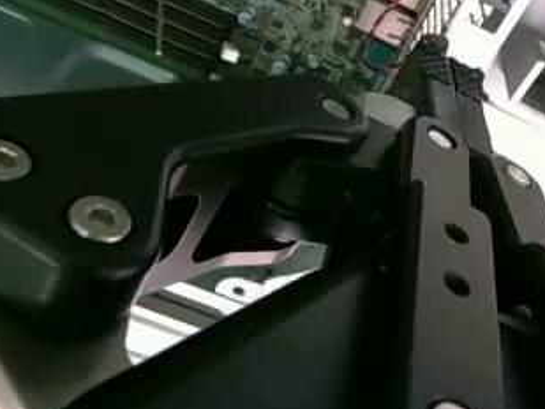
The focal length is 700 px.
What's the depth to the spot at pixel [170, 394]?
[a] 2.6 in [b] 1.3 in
a
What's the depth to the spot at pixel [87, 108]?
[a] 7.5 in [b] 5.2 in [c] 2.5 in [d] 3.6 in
d
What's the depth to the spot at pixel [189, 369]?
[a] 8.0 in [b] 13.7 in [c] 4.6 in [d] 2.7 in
d
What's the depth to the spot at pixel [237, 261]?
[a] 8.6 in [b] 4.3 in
b
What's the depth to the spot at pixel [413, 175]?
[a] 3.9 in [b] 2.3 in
a
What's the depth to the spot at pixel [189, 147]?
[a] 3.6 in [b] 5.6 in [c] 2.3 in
a
